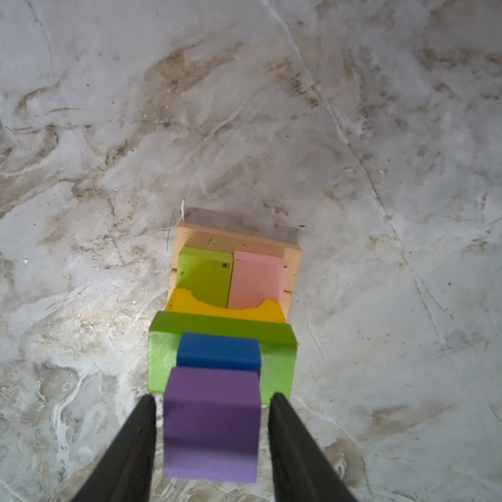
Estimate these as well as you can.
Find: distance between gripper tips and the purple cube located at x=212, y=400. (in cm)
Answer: 1.4
